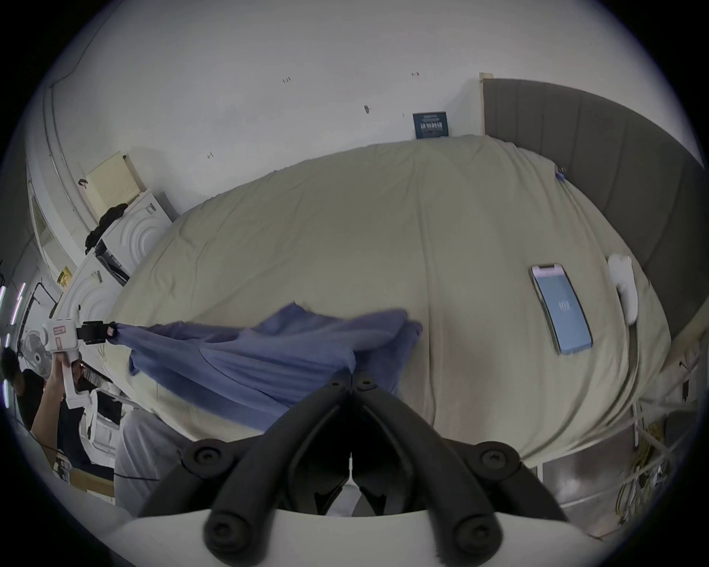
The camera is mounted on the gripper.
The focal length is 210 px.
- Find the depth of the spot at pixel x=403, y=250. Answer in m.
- 0.338 m or so.
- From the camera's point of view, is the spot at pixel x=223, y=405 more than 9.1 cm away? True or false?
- True
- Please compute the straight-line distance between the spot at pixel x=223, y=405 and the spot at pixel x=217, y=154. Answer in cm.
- About 131.5 cm.
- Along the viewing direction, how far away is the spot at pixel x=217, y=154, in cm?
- Estimated at 90.4 cm.
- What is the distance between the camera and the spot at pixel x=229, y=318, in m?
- The depth is 0.335 m.
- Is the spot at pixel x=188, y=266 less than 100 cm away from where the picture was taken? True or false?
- True
